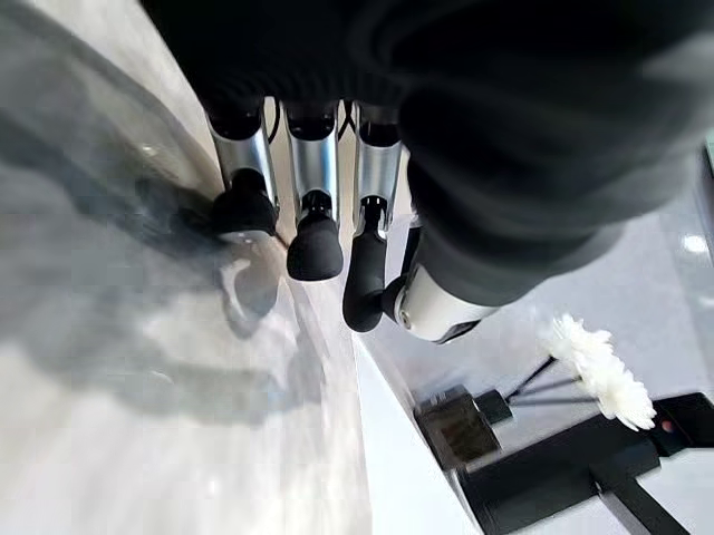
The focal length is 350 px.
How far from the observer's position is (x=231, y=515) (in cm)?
6.9

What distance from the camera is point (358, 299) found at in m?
0.135

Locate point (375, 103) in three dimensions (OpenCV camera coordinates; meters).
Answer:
(0.002, -0.034, 0.062)

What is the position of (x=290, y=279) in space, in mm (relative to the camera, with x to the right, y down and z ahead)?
(-31, -4, 145)

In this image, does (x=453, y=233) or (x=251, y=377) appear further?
(x=251, y=377)

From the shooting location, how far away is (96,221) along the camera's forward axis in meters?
0.067

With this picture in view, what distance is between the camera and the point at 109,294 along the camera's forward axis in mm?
66

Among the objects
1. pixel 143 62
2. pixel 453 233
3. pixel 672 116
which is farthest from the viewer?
pixel 143 62

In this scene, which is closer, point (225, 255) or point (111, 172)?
point (111, 172)

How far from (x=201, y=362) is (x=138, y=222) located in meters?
0.034

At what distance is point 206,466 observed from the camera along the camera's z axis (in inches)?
2.70

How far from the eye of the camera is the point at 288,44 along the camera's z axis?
53 mm

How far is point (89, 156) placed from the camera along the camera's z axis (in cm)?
6.7

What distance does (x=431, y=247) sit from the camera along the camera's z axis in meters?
0.073

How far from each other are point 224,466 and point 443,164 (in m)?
0.073

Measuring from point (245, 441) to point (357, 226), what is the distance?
93mm

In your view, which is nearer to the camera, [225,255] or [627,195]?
[627,195]

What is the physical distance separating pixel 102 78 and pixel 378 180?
0.279ft

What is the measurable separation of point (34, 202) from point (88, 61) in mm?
52

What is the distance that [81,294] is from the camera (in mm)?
62

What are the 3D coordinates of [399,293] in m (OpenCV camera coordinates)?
(0.011, 0.001, 0.109)

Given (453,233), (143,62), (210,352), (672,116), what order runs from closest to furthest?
1. (672,116)
2. (453,233)
3. (210,352)
4. (143,62)
